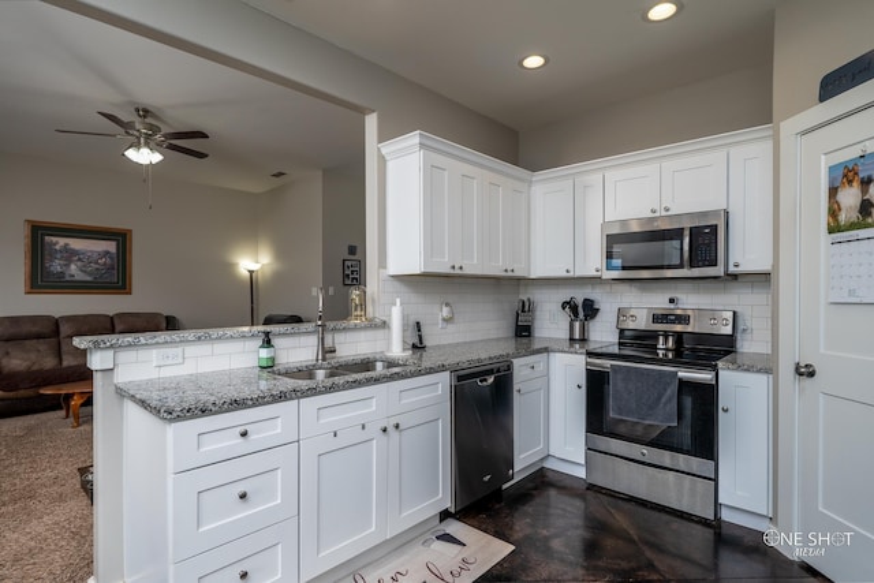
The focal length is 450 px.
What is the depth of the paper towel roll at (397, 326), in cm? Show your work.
Edges: (396, 297), (396, 354)
True size ≈ 35.8 cm
Size in the image = 354 - 297 = 57 px
Distance from the camera = focal length × true size / size in the image = 450 × 35.8 / 57 = 282.6 cm
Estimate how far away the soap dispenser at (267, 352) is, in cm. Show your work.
Edges: (266, 331), (266, 368)
True size ≈ 19.1 cm
Size in the image = 368 - 331 = 37 px
Distance from the camera = focal length × true size / size in the image = 450 × 19.1 / 37 = 232.3 cm
